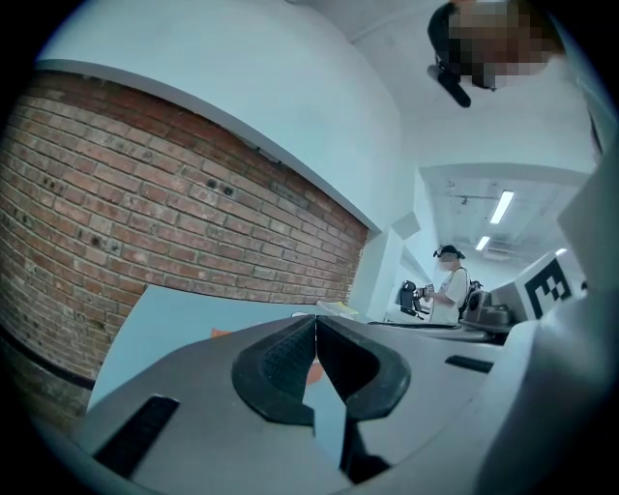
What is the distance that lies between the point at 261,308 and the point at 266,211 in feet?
1.44

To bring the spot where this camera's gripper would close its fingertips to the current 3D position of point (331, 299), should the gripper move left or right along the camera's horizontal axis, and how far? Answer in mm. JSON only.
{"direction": "right", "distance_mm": 125}

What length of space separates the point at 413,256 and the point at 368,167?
151.8 cm

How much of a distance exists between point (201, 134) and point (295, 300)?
2.974 ft

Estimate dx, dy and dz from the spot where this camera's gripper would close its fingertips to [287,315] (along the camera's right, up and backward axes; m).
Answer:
(-0.121, -0.262, -0.511)

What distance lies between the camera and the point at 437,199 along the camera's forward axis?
2.49m

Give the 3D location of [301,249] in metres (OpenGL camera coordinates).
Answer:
(-0.061, -0.019, -0.784)

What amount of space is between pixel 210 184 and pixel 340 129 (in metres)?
0.71

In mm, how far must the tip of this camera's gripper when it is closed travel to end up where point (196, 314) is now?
479

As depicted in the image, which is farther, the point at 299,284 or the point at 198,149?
the point at 299,284

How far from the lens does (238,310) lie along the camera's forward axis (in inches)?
19.96

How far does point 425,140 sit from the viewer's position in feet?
3.49

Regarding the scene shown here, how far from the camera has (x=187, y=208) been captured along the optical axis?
428 mm

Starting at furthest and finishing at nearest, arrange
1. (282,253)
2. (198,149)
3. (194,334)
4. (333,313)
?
(333,313) > (282,253) > (198,149) > (194,334)

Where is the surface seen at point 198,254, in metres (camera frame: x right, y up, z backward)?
(-0.435, -0.032, -0.475)

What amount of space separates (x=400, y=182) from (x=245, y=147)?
3.888 ft

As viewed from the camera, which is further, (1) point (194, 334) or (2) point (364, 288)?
(2) point (364, 288)

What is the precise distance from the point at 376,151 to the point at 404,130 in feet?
3.02

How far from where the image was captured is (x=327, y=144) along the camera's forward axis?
628 millimetres

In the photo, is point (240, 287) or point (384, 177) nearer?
point (240, 287)

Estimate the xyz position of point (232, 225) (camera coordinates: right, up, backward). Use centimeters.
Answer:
(-32.6, 8.4, -54.8)

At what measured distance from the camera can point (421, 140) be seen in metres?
1.09

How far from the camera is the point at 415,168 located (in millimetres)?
1008

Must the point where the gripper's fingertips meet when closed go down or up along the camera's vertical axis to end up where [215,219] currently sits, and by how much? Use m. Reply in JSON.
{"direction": "up", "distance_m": 0.156}

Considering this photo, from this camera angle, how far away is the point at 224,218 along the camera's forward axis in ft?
1.72

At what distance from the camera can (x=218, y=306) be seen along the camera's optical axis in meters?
0.47

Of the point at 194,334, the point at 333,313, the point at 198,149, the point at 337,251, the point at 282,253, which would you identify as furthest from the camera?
the point at 337,251
